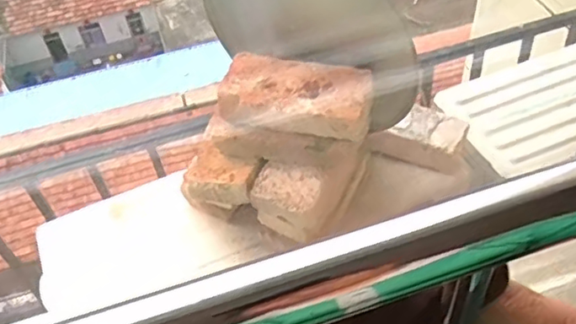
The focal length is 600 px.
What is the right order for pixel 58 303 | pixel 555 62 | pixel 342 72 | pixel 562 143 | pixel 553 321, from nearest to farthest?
pixel 553 321 → pixel 342 72 → pixel 58 303 → pixel 562 143 → pixel 555 62

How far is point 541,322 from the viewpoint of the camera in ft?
1.27

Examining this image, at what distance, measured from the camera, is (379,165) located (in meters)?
1.18

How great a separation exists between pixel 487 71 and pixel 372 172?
0.48m

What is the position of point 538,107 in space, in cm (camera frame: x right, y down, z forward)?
(54.7, -11.9, 130.9)

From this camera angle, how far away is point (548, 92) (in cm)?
132.0

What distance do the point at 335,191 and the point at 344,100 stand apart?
0.15 m

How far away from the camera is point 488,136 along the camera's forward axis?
126.5cm

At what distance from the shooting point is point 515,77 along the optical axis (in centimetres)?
145.9

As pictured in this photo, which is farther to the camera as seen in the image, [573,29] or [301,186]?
[573,29]

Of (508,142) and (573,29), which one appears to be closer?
(508,142)

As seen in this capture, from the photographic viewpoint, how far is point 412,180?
118.4 cm

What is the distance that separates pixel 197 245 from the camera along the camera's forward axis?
1159 millimetres

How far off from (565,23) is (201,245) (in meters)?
1.07

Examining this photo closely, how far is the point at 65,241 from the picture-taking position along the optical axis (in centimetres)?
111.6

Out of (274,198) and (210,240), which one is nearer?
(274,198)

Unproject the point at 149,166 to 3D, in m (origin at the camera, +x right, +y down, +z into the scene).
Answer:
(-0.311, 0.010, 1.347)

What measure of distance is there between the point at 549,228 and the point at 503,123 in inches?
40.61

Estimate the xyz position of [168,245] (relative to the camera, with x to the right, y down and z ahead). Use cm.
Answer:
(-23.1, 16.1, 115.4)

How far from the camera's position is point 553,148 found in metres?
1.22

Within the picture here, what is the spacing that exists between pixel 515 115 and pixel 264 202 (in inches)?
25.29

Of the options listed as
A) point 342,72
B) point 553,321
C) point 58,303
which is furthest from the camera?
point 58,303

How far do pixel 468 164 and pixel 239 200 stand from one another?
527 mm
